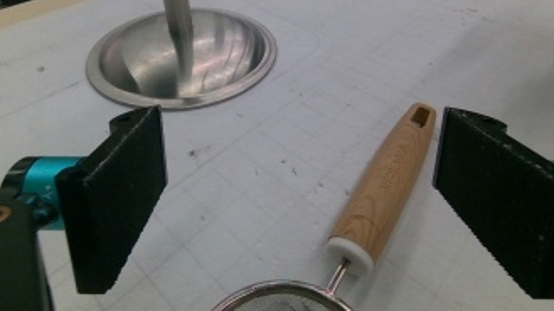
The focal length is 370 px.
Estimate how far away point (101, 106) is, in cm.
24.1
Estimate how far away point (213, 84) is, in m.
0.257
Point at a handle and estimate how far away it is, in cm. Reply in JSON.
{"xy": [362, 231], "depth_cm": 14.9}
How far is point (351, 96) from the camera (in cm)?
25.6
